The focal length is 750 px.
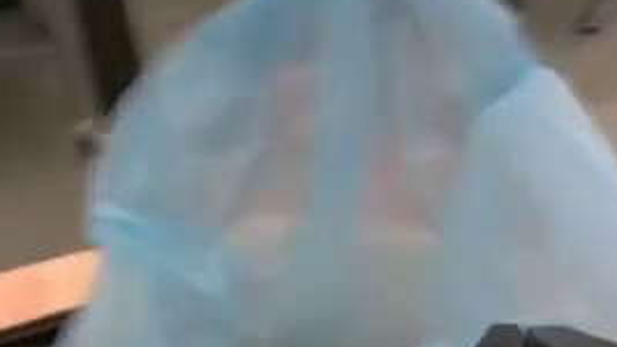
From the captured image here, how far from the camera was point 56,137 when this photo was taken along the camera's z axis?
2.639 metres

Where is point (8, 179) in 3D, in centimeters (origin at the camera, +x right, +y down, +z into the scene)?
(-87.9, 2.3, 243.9)

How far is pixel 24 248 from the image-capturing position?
6.970 feet

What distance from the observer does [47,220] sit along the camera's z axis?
7.322ft

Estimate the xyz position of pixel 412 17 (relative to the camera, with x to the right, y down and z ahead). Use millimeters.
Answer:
(30, -44, 213)

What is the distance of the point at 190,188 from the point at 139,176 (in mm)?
16

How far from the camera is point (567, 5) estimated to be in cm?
366.6

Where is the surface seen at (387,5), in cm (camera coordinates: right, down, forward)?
(2.3, -4.8, 21.6)

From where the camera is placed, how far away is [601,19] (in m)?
3.472

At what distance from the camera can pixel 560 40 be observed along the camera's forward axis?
3359 mm

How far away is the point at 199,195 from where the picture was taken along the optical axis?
24.1 cm

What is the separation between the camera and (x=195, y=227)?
0.240m

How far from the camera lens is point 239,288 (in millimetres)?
234
